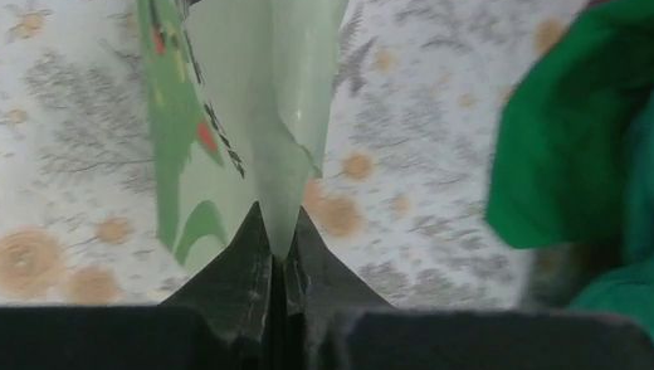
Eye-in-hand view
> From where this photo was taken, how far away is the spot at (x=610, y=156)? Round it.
It's roughly 18 inches from the lens.
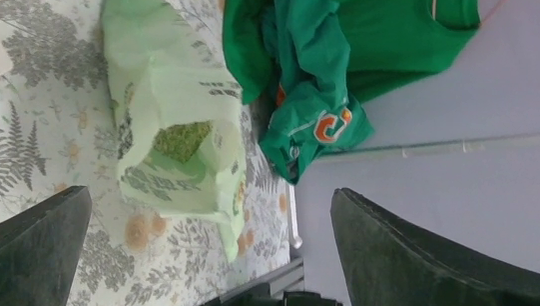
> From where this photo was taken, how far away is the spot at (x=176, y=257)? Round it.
It's roughly 21 inches from the lens.
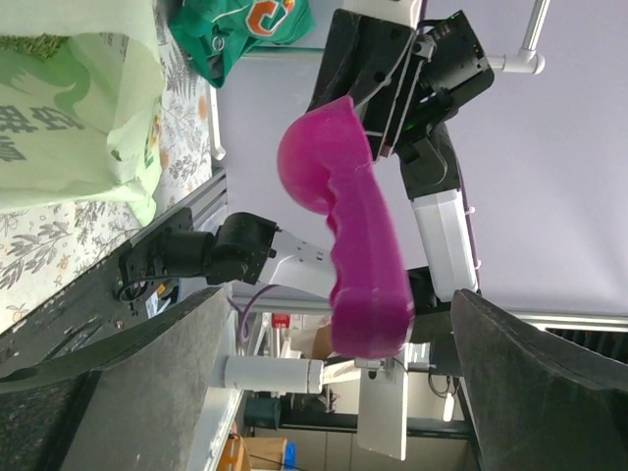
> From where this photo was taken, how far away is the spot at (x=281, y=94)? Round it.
It's roughly 31 inches from the lens.
